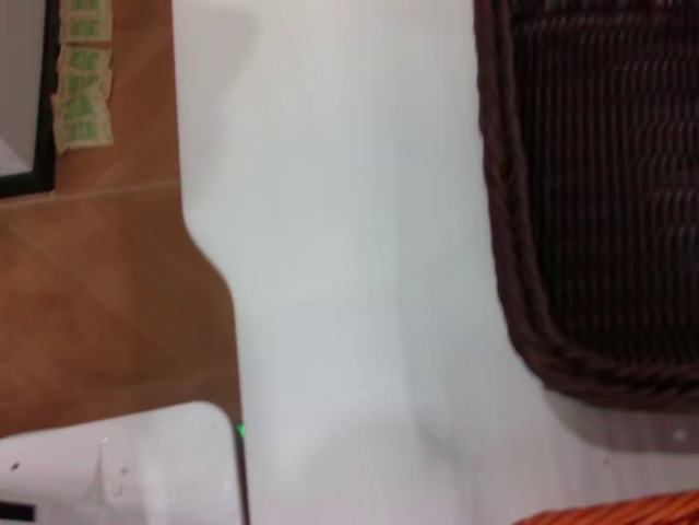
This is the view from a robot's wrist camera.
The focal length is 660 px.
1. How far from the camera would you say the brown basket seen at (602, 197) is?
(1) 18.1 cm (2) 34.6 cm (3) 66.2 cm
(2) 34.6 cm
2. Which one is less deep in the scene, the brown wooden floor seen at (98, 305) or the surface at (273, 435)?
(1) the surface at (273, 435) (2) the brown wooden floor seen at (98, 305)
(1) the surface at (273, 435)
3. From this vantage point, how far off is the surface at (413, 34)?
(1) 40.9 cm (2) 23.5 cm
(1) 40.9 cm
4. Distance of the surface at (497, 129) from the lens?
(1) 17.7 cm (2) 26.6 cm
(2) 26.6 cm
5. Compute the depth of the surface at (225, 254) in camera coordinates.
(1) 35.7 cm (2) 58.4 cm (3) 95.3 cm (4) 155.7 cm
(1) 35.7 cm
